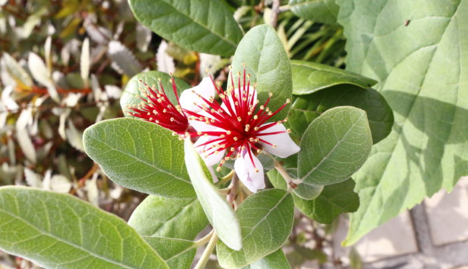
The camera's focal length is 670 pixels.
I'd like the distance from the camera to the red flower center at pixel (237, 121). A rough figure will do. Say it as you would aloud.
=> twenty-three centimetres
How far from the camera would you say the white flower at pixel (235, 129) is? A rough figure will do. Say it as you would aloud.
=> twenty-three centimetres
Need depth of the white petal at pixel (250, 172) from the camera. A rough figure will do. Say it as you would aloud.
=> twenty-one centimetres
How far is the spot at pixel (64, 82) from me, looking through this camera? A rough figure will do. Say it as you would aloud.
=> thirty-nine centimetres
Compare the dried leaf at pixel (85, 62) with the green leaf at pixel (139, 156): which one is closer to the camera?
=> the green leaf
